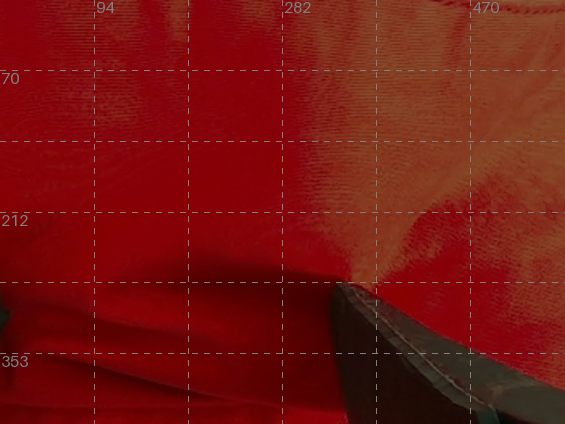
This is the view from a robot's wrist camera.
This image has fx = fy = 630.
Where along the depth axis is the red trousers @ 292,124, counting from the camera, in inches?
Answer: roughly 5.5 inches
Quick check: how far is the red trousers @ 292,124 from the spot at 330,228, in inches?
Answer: roughly 1.0 inches
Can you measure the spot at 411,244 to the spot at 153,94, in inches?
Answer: roughly 2.9 inches
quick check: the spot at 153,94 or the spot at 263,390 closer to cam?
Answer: the spot at 153,94
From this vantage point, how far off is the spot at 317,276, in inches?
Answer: roughly 5.8 inches
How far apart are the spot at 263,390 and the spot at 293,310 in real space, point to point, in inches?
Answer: roughly 0.8 inches
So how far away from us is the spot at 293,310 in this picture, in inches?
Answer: roughly 6.0 inches
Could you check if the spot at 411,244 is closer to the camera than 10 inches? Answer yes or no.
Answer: yes
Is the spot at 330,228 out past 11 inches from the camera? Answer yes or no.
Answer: no
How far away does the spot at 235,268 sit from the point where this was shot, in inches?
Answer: roughly 5.6 inches
